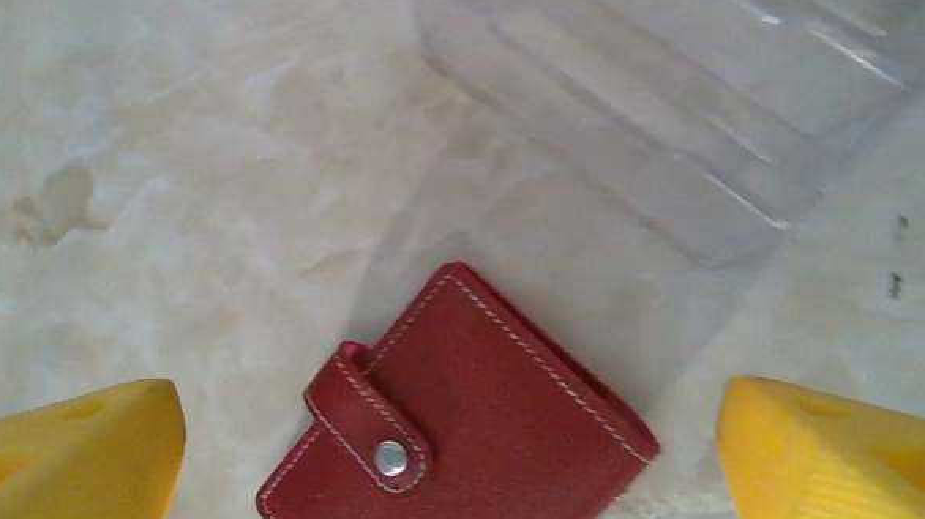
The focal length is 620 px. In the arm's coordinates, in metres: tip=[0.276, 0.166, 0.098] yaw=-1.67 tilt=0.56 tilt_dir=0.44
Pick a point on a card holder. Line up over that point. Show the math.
Card holder: at (471, 429)
Spot straight below the gripper: (545, 304)
Gap right in the picture ≈ -0.019 m
Gap up in the picture ≈ -0.035 m
Picture right, in the arm's axes = (cos(yaw), sin(yaw)) = (cos(-1.67), sin(-1.67)) = (-0.099, -0.995)
Picture up, in the arm's axes = (-sin(yaw), cos(yaw)) = (0.995, -0.099)
Move = gap right * picture right + gap up * picture up = -0.019 * (-0.099, -0.995) + (-0.035) * (0.995, -0.099) = (-0.033, 0.022) m
Goal = tip + move = (0.276, 0.166) + (-0.033, 0.022) = (0.243, 0.188) m
Length of the move = sqrt((-0.033)^2 + 0.022^2) = 0.040 m
Lined up already (within 0.02 m)? 0.040 >= 0.02, so no
